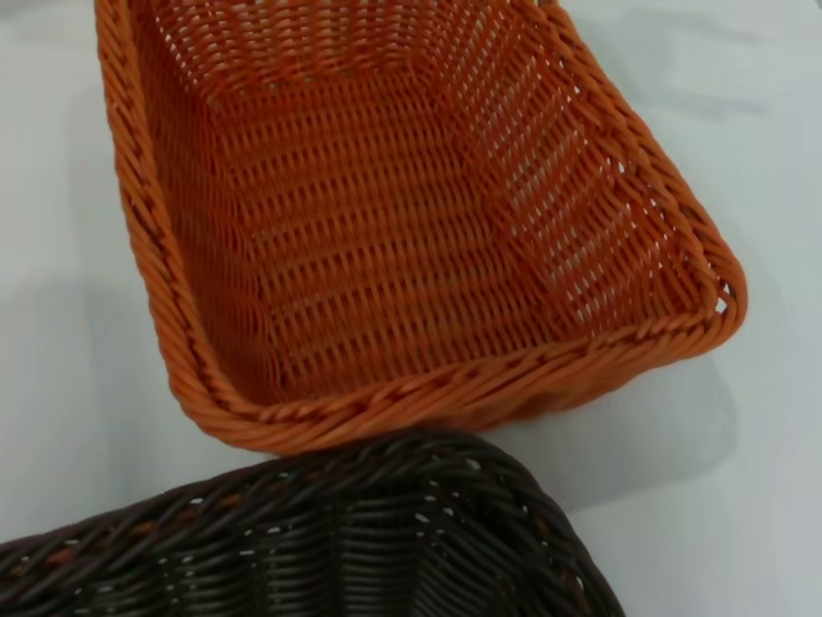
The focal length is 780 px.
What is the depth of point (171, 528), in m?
0.21
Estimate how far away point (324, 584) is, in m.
0.25
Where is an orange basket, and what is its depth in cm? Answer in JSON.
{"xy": [403, 212], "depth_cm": 38.2}
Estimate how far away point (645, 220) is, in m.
0.31
